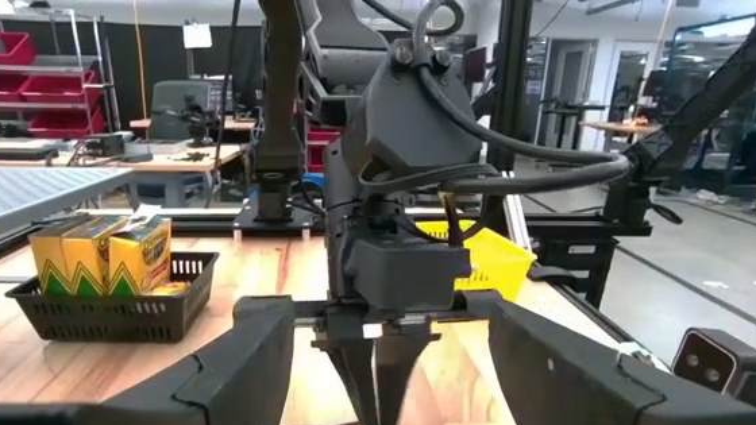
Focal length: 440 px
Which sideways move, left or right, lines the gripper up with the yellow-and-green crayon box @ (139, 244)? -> left
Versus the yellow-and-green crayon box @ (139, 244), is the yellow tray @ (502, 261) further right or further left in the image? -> right
